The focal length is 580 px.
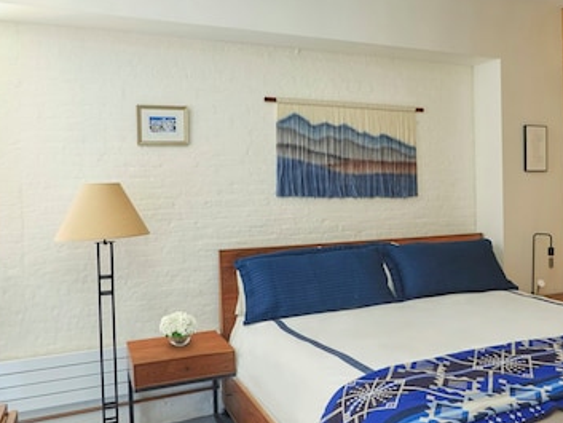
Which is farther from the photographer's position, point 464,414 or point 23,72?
point 23,72

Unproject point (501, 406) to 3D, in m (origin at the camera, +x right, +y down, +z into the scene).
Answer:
(0.65, 0.57, 1.61)

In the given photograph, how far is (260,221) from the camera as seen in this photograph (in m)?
3.80

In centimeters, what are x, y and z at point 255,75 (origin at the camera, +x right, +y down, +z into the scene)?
(-14, -85, 380)

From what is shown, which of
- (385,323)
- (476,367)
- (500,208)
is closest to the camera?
(476,367)

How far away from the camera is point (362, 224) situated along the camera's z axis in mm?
4038

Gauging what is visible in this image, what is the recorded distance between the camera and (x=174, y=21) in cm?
339

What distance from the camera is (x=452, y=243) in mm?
3797

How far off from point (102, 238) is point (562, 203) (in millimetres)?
3311

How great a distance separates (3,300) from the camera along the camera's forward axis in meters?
3.35

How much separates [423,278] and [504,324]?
882 millimetres

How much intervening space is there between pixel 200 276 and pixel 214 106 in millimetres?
1047

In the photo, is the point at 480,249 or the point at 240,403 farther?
the point at 480,249

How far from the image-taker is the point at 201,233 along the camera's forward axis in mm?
3671

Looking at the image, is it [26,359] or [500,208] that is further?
[500,208]

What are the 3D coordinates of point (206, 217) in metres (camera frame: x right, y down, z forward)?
(-0.45, 0.05, 3.68)

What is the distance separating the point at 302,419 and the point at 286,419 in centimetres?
23

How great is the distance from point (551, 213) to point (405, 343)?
243cm

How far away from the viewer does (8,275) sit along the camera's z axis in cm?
335

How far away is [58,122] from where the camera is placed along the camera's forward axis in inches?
135

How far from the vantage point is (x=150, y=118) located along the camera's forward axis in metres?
3.57

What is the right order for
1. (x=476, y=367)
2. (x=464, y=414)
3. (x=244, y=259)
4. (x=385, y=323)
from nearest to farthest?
(x=464, y=414) → (x=476, y=367) → (x=385, y=323) → (x=244, y=259)

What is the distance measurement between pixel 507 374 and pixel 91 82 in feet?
9.03
